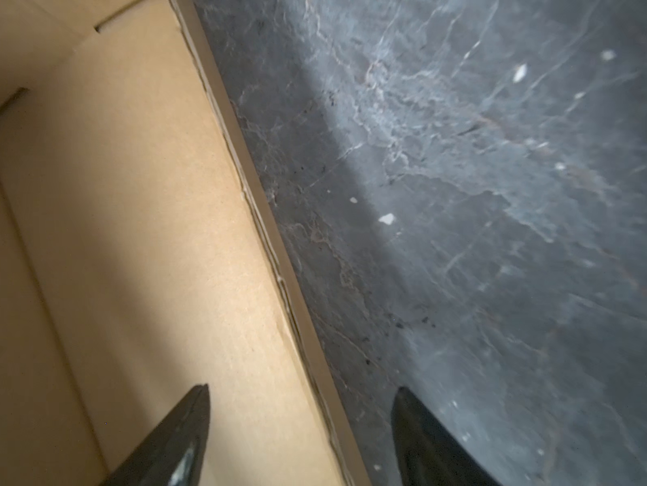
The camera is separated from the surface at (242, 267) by 13.2 cm.
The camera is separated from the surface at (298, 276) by 13.1 cm.
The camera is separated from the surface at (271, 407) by 13.8 cm.
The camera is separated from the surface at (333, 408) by 12.9 cm.
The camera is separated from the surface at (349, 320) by 12.9 cm.
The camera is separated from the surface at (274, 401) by 13.8 cm.
